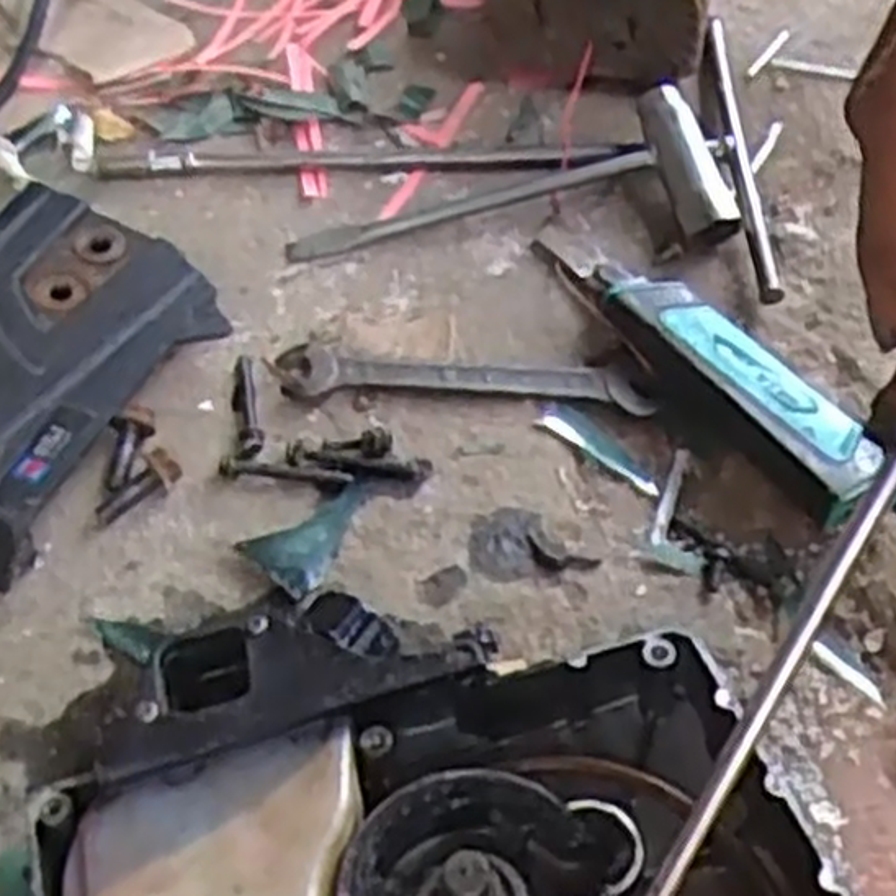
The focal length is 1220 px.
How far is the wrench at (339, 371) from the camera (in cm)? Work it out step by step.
Edge pixels: (271, 369), (633, 388)
True span parallel to the image plane ≈ 13.5 cm
Span in pixels = √((633 − 271)² + (388 − 369)²) = 362 px
Distance from the camera = focal length × true span ÷ span in pixels = 1220 × 13.5 ÷ 362 = 45.5 cm
